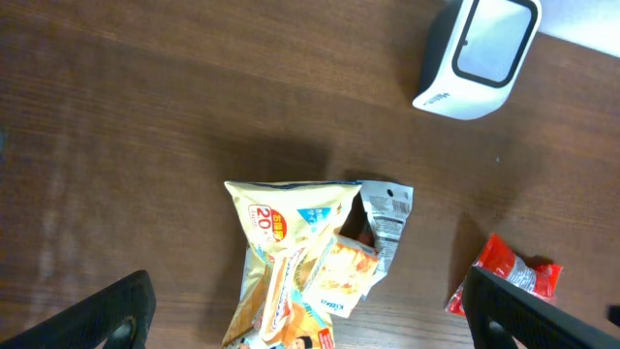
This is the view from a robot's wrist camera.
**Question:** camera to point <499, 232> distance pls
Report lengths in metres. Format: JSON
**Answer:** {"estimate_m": 0.411}

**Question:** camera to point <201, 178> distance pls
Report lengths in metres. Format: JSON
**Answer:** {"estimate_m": 0.334}

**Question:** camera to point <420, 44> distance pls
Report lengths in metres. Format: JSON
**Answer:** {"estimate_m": 0.387}

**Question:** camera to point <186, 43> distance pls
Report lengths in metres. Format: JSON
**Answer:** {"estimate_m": 0.331}

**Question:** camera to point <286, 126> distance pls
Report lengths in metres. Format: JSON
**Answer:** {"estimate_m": 0.353}

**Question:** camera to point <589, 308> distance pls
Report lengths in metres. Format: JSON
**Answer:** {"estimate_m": 0.441}

